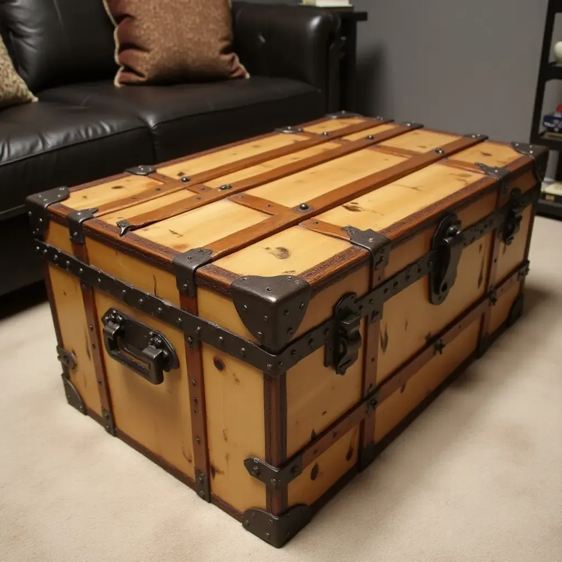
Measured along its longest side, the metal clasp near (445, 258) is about 16 centimetres.
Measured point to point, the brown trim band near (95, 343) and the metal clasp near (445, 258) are 64 centimetres apart.
